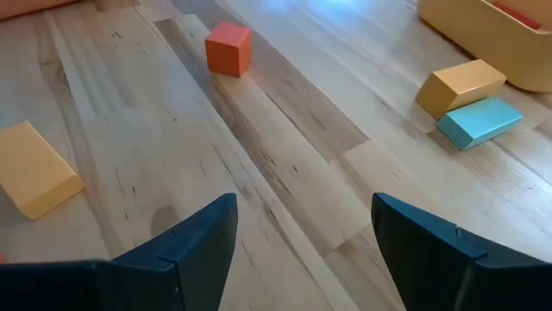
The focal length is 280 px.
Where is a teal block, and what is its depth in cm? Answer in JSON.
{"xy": [480, 121], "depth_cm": 21.4}
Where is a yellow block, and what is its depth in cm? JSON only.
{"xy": [35, 176], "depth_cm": 15.2}
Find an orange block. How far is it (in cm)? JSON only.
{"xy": [460, 85], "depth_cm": 21.7}
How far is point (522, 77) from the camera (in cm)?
25.9
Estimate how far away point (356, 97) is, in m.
0.242
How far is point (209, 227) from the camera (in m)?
0.077
